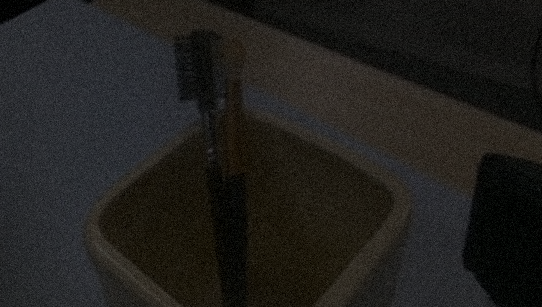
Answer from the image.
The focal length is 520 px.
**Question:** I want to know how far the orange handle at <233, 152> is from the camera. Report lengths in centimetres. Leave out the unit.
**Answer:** 19.0

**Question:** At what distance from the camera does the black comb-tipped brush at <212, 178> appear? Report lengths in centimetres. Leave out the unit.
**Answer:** 19.0

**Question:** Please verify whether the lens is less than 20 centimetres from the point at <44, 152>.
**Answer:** Nope

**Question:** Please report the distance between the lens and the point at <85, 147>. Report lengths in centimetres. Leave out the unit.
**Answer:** 34.4

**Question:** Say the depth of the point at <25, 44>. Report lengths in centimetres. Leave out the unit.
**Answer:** 44.2

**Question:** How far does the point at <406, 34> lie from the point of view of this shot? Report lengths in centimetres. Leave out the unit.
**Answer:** 161.4

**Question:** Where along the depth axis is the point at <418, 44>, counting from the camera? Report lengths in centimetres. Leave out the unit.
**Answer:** 157.1

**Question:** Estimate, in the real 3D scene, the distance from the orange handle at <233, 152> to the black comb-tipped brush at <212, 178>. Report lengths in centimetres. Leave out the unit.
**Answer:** 1.2

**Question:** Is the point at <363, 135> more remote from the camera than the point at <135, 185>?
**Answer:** Yep

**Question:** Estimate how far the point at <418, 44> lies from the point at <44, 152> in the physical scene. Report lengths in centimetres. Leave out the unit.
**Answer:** 139.1

